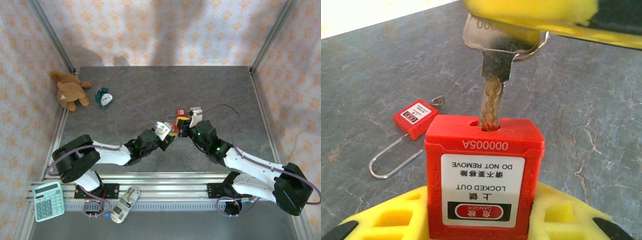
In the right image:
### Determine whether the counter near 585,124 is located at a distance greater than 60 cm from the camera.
No

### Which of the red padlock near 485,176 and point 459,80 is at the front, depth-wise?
red padlock near 485,176

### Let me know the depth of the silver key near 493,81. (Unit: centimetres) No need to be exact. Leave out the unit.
7

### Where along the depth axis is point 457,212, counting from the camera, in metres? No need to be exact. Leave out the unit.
0.07

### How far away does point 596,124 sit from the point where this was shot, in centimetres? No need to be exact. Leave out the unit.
28

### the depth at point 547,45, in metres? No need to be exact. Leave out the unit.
0.45

